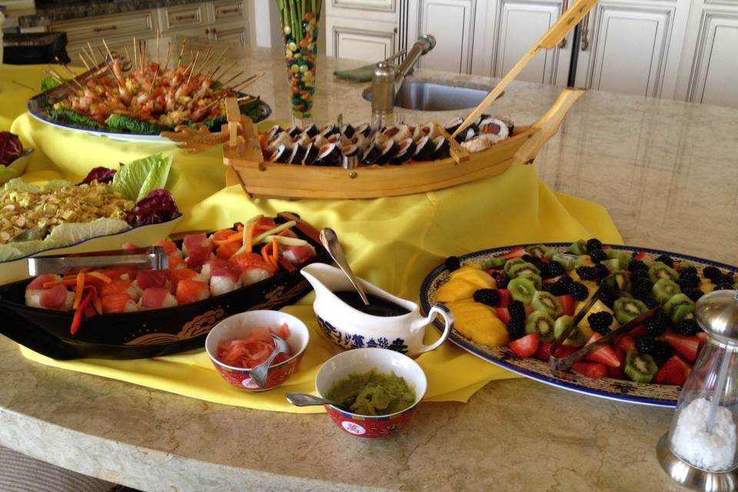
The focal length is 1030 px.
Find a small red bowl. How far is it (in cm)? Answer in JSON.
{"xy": [365, 366], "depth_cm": 119.6}
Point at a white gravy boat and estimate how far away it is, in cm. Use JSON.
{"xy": [369, 324], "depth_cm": 122.9}
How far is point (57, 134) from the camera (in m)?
1.78
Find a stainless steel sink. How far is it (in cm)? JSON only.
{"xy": [433, 97], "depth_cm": 254.2}
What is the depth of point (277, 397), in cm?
120.7
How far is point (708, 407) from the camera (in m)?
1.09
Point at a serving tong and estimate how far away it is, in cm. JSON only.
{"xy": [101, 260], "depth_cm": 126.0}
